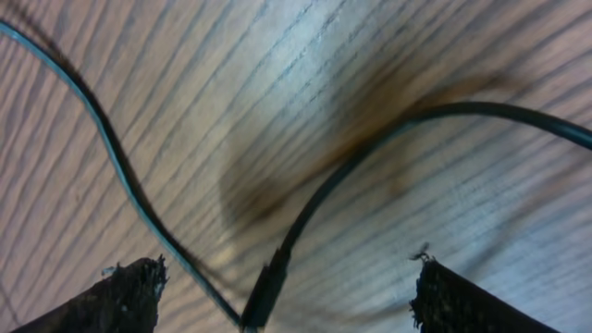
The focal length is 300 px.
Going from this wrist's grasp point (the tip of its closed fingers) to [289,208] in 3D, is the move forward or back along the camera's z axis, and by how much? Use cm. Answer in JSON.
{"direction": "forward", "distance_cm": 3.7}

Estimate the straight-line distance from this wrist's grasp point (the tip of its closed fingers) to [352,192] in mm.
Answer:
45

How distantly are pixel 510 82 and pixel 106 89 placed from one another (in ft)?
0.53

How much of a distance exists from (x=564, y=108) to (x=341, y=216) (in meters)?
0.09

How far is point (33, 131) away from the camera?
0.15 meters

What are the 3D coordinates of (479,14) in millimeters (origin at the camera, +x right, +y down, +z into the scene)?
(61, -49, 97)

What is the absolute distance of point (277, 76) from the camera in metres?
0.12

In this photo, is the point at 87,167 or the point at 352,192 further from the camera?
the point at 87,167

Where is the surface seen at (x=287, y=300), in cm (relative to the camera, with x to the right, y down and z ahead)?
(-0.3, 6.7, 14.8)

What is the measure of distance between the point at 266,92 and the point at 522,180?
101 millimetres

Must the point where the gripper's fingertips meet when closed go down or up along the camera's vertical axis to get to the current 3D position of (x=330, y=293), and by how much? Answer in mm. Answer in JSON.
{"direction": "down", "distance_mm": 26}

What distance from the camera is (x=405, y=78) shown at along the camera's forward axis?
0.11 metres

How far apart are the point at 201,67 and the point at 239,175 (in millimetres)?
48

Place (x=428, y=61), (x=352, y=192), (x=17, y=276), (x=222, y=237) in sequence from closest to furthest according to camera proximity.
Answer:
1. (x=428, y=61)
2. (x=352, y=192)
3. (x=222, y=237)
4. (x=17, y=276)

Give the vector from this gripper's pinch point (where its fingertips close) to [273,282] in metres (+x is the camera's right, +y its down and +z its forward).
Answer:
(-0.009, 0.021, 0.048)

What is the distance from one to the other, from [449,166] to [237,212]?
0.299 feet

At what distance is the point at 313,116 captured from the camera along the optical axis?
0.12 m

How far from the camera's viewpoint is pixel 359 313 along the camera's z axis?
0.464ft

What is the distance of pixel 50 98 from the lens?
14.2 cm

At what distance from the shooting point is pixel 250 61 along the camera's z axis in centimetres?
11.7

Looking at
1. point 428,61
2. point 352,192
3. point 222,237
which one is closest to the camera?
point 428,61

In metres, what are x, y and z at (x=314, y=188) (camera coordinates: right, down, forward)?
(0.009, 0.010, 0.127)

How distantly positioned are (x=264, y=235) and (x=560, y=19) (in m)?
0.13

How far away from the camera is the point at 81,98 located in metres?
0.14

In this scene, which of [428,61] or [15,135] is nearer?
[428,61]

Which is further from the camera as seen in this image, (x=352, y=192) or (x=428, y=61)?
(x=352, y=192)

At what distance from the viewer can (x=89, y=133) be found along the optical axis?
14.3cm
